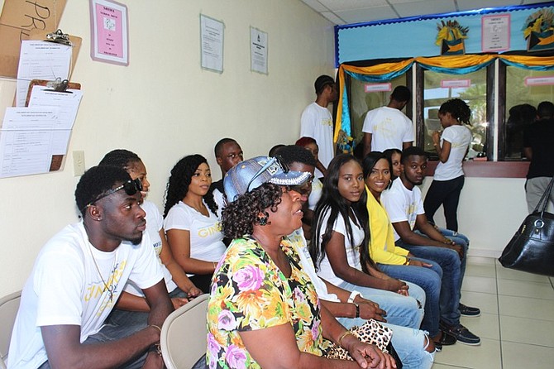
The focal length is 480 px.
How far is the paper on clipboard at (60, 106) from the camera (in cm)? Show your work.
Edge pixels: (27, 105), (79, 105)
True span ≈ 22.3 cm
Apparent span = 79 - 27 = 52 px
Distance from the camera = focal length · true span / apparent span = 480 · 22.3 / 52 = 205.8 cm
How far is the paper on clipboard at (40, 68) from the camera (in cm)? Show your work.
Edge pixels: (24, 40), (24, 106)
True span ≈ 27.2 cm
Apparent span = 106 - 40 = 66 px
Distance from the camera = focal length · true span / apparent span = 480 · 27.2 / 66 = 197.8 cm
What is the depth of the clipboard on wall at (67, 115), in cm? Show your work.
Edge pixels: (68, 81), (50, 172)
True span ≈ 39.3 cm
Apparent span = √((68 - 50)² + (172 - 81)²) = 93 px
Distance from the camera = focal length · true span / apparent span = 480 · 39.3 / 93 = 202.8 cm
